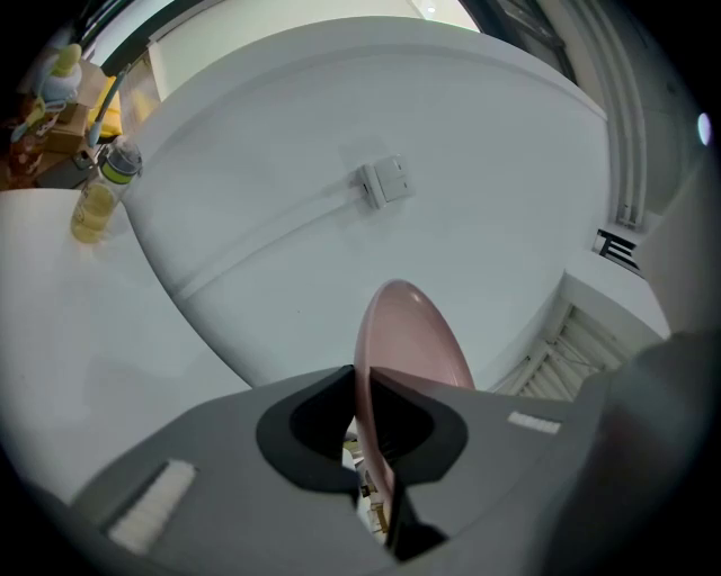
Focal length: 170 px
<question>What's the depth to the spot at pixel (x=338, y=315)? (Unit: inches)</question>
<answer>16.4in</answer>
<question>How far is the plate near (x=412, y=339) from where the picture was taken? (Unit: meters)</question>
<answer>0.178m</answer>
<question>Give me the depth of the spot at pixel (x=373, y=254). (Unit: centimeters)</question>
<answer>37.2cm</answer>
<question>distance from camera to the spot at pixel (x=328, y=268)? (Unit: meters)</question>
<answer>0.361m</answer>
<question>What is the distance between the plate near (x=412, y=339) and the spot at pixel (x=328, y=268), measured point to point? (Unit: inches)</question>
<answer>9.5in</answer>
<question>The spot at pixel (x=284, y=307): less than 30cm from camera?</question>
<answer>no</answer>
